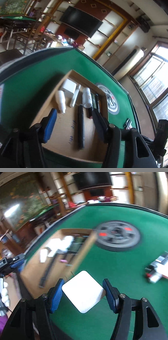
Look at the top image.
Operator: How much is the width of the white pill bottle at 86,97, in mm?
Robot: 33 millimetres
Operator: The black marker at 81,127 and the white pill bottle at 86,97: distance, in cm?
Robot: 10.5 centimetres
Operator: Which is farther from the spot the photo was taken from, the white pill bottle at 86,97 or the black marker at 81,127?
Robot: the white pill bottle
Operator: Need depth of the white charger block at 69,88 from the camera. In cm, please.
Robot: 25.7 centimetres
